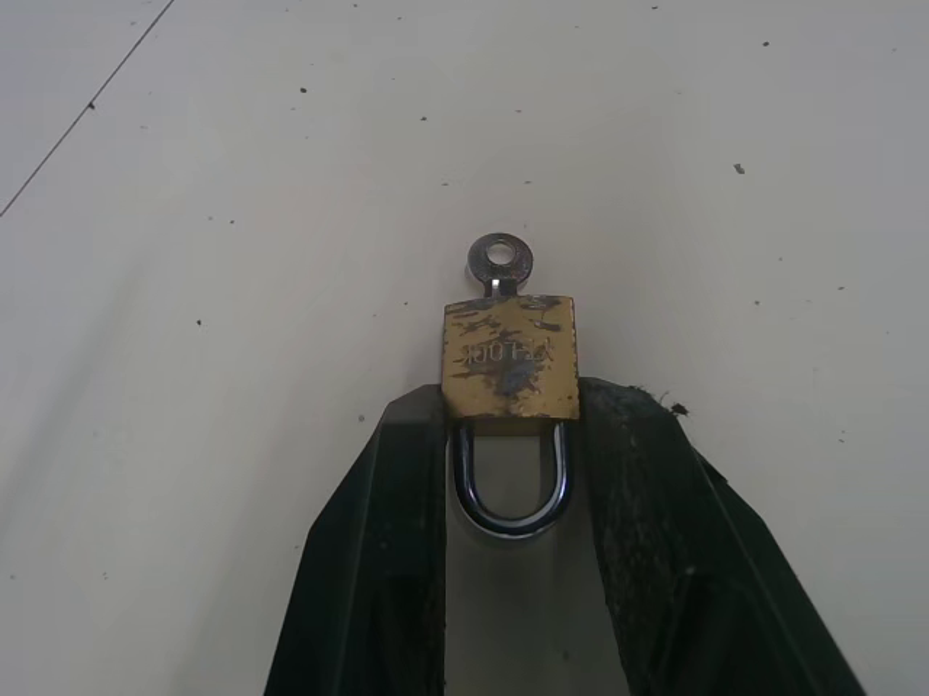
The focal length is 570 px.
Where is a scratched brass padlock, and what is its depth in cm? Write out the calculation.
Position in the image: (508, 344)
Edges: (510, 235), (510, 538)
Apparent span = 538 - 235 = 303 px
Actual span ≈ 5.5 cm
Distance from the camera = focal length × actual span / apparent span = 570 × 5.5 / 303 = 10.3 cm
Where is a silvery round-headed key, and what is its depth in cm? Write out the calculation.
Position in the image: (501, 279)
Edges: (468, 264), (531, 264)
Apparent span = 531 - 468 = 63 px
Actual span ≈ 1.2 cm
Distance from the camera = focal length × actual span / apparent span = 570 × 1.2 / 63 = 10.9 cm
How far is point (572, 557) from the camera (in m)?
0.094
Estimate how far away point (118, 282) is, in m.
0.130
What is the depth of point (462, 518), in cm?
9.5
